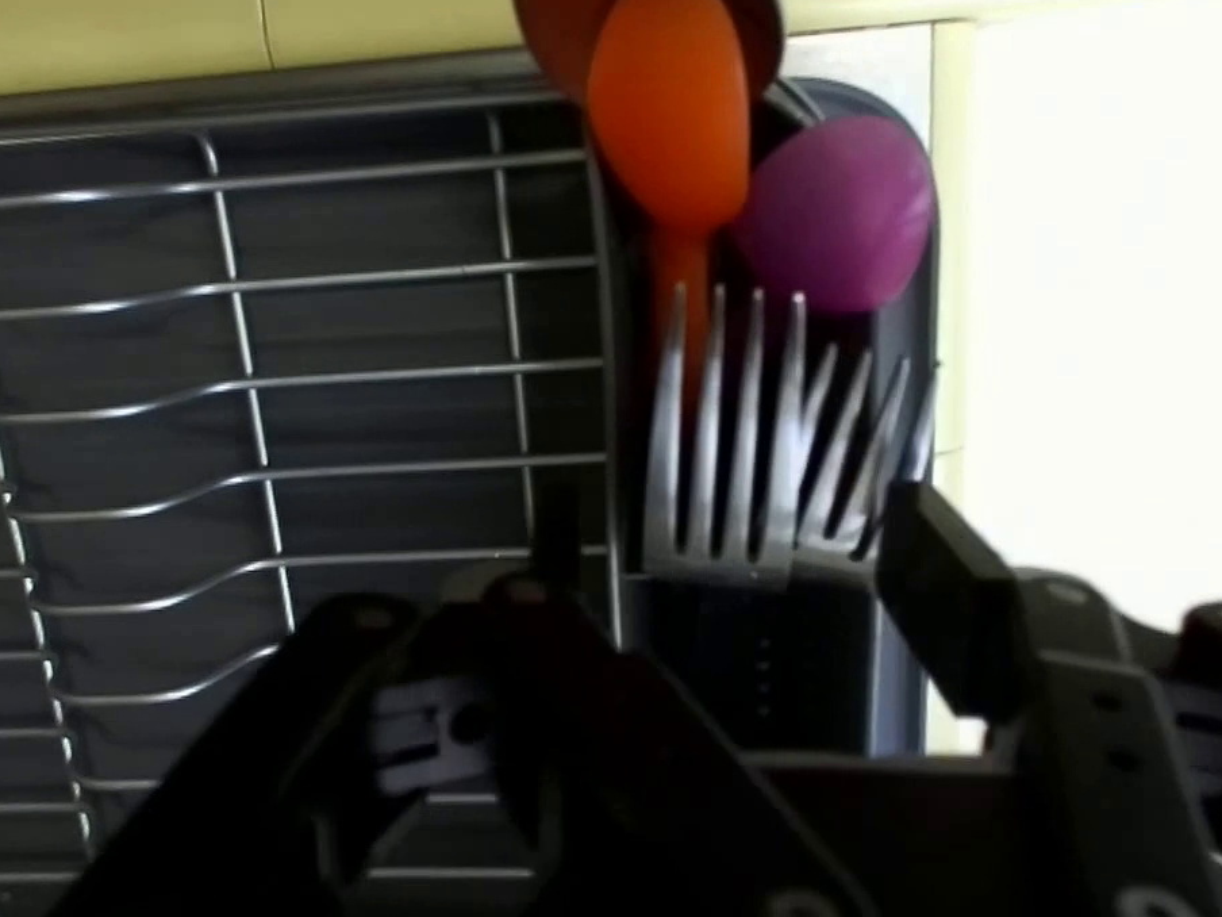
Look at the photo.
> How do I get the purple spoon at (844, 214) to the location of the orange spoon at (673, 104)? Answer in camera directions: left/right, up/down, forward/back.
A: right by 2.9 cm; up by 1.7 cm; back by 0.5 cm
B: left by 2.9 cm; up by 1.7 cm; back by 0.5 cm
B
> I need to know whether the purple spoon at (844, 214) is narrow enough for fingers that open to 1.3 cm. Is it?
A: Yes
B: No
B
